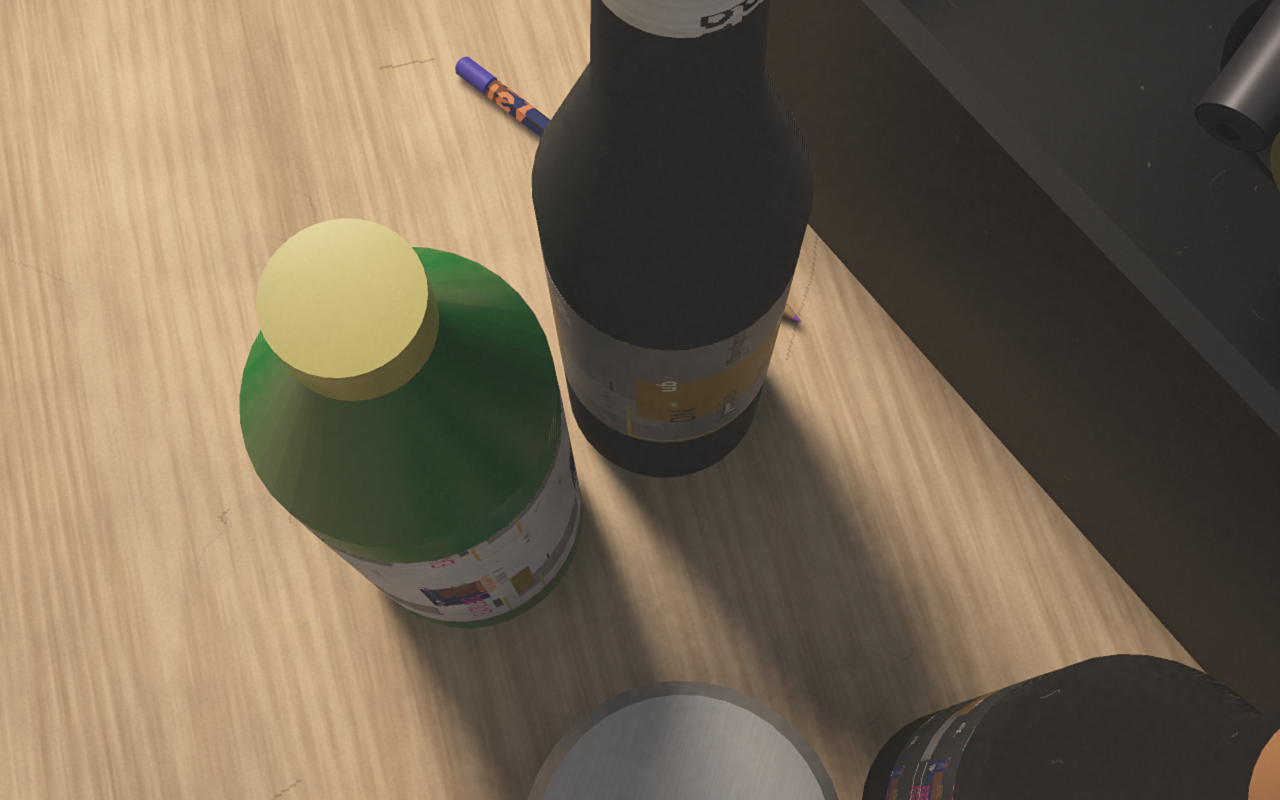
> Less than 20 centimeters between the lens and the bottle seen at (412, 422)? Reply YES or NO.
NO
> Need to know the nearer one: point (536, 246) or point (1183, 398).
point (1183, 398)
> Depth to point (403, 587), please. (in centimeters) Roughly is fine. Number only.
32
> Judging by depth only, is point (1199, 665) nearer to the viewer than point (222, 42)? Reply YES or NO.
YES
> need distance the bottle seen at (412, 422) to point (1183, 398)
(in centimeters) Roughly is fine. Number only.
18
> Does point (963, 172) lie beyond 50 centimeters of the camera? Reply YES or NO.
NO
> What distance separates point (634, 191) from the camera? (in centimeters) Roughly is fine. Number only.
24
> Distance of point (222, 42) relative to point (403, 587)? (in centimeters) Roughly is fine. Number only.
23
